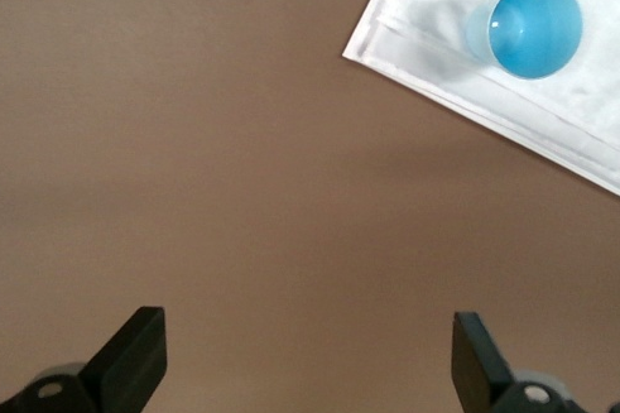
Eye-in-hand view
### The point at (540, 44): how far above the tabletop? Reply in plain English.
Its height is 4.4 cm.

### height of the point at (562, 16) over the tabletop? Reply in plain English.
It's 6.6 cm up.

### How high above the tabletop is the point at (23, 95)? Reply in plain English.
Its height is 0.0 cm.

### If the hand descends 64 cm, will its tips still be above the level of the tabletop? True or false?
False.

